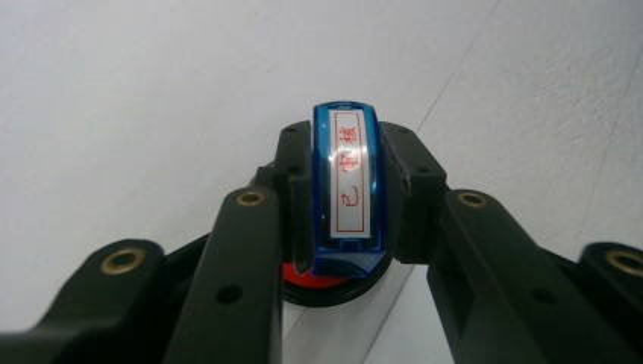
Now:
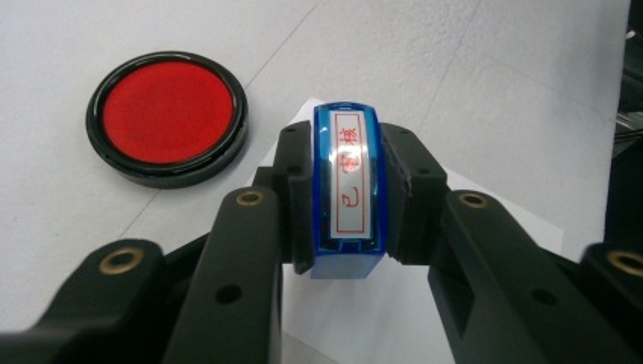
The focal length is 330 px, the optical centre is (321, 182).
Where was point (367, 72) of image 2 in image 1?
[512, 163]
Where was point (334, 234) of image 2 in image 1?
moved
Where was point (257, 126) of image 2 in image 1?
hidden
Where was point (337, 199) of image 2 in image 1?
moved
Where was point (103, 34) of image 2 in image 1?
[238, 118]
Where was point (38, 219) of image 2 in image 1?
hidden
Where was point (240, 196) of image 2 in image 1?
on the gripper
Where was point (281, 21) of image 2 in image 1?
[414, 101]
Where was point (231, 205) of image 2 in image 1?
on the gripper
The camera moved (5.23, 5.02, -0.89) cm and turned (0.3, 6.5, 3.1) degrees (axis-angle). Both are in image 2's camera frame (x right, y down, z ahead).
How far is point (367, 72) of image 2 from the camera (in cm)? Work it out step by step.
Match in image 1: (512, 163)
Lens distortion: small
With the camera's turn undone = (512, 163) rotated by (-0.3, -6.5, -3.1) degrees = (464, 157)
Disparity in x = 464 − 367 = 97 px
Pixels from centre = 464 − 321 = 143 px
Depth = (focal length × move right − pixels from centre × move ahead) / disparity = (330 × 5.23 − 143 × (-0.89)) / 97 = (1725.9 − (-127.27)) / 97 = 1853.17 / 97 = 19.1 cm
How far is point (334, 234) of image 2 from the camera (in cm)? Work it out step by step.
Match in image 1: it moved, so can't triangulate
Estimated depth ≈ 8.5 cm
